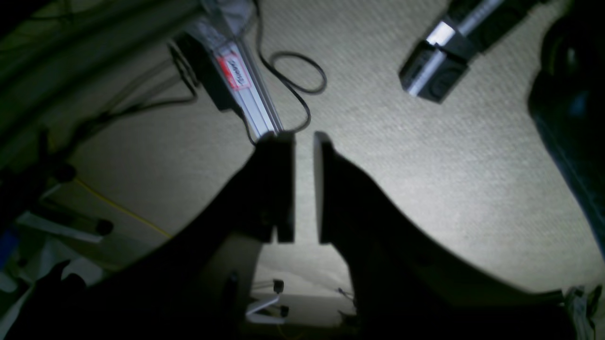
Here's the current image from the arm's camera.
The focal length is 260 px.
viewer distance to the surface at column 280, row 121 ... 73.3cm
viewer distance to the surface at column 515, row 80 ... 56.6cm
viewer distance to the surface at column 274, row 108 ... 70.6cm
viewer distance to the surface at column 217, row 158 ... 89.4cm
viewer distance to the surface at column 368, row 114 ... 67.5cm
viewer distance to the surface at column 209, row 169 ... 93.1cm
